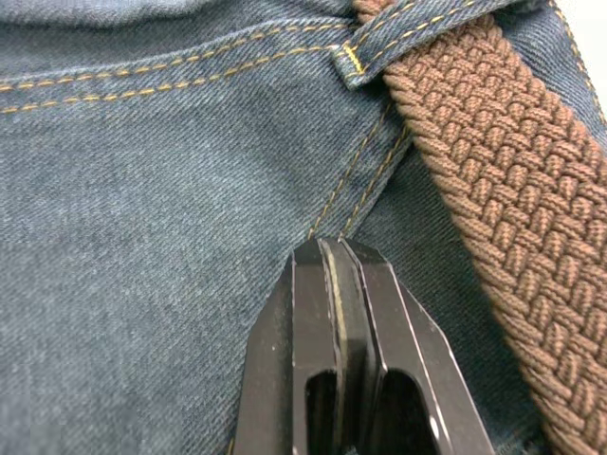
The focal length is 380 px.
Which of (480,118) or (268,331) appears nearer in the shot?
(268,331)

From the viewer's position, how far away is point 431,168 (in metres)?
0.089

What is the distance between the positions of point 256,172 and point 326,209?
20 mm

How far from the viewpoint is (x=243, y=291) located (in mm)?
87

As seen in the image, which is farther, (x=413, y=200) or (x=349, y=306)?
(x=413, y=200)

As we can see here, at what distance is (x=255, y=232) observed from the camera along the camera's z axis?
3.67 inches

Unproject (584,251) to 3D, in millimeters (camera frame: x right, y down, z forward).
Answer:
(55, 5, 72)

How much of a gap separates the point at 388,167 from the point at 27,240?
0.282 feet

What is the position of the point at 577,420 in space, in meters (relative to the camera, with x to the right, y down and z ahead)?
(0.049, 0.034, 0.065)

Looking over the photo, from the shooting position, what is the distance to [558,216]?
0.076 meters

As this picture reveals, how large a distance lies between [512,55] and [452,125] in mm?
25

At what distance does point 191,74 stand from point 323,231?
53 millimetres

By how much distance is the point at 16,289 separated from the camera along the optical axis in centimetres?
7.9

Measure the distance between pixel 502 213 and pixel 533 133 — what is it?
2.1 centimetres

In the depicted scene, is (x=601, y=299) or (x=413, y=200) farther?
(x=413, y=200)

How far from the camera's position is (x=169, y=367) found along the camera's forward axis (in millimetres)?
78

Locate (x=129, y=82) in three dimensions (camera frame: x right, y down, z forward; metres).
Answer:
(-0.043, -0.036, 0.093)

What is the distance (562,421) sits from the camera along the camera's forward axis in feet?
0.218

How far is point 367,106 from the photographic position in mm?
97

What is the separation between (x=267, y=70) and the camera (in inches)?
3.80
